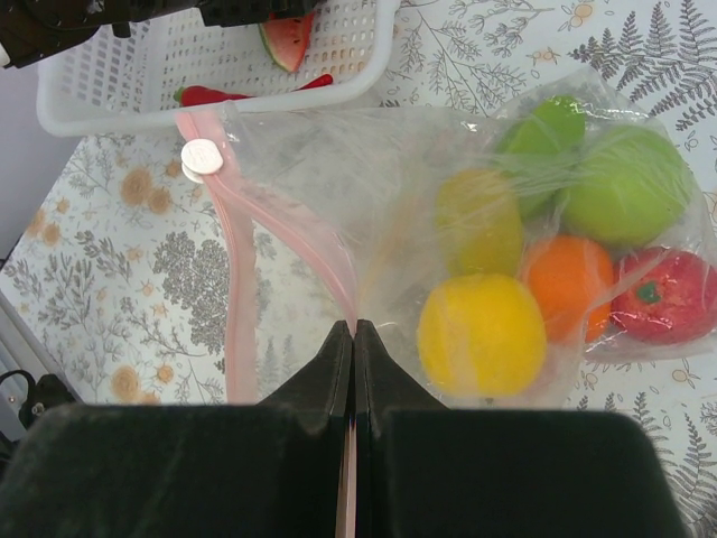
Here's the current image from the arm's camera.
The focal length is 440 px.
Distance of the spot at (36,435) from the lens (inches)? 1.3
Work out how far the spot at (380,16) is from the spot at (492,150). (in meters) 0.143
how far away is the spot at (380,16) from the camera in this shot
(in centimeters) 29.6
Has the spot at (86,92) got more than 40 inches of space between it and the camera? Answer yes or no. No
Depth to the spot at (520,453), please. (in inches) 1.3
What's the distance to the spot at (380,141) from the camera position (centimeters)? 40.6
